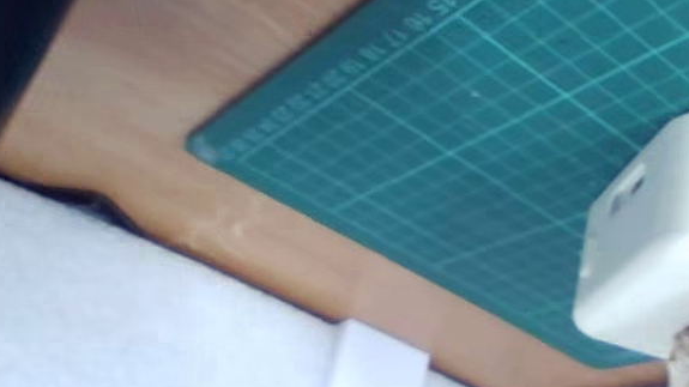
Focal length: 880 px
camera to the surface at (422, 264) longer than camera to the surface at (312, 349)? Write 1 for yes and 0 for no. 0
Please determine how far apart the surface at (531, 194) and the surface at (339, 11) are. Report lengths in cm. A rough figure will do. about 14 cm
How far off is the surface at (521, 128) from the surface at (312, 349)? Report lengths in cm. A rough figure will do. about 31 cm
